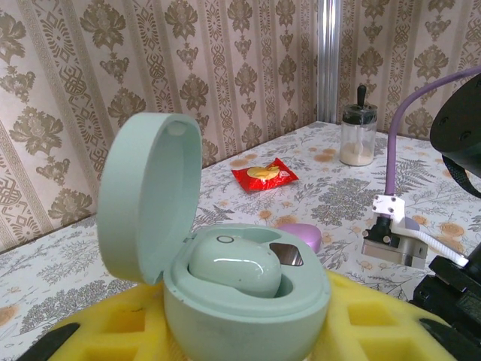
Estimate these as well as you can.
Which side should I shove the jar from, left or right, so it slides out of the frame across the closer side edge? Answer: left
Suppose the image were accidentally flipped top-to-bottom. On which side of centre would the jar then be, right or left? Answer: right
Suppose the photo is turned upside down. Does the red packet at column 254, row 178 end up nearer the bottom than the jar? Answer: no
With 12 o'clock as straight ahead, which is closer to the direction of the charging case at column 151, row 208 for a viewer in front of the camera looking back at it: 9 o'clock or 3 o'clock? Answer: 3 o'clock
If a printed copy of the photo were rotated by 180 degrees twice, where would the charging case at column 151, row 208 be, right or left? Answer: left
